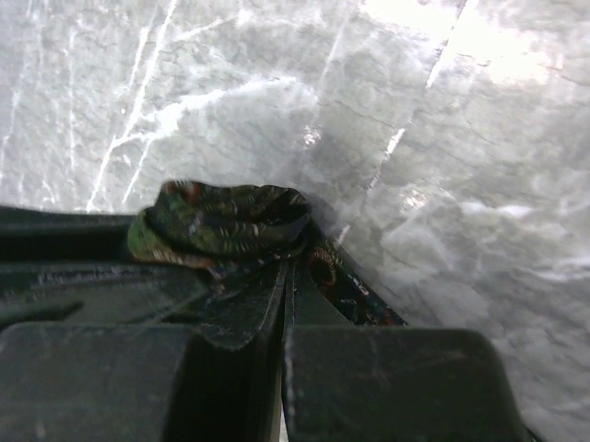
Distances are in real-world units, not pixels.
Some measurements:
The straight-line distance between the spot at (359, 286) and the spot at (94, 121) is 8 inches.
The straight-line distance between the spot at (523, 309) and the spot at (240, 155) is 5 inches.
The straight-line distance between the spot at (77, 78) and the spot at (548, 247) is 11 inches.
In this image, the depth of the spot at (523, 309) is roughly 4 inches.
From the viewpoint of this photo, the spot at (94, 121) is 9 inches away.
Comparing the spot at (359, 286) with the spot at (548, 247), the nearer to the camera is the spot at (548, 247).
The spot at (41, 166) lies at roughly 12 inches from the camera.
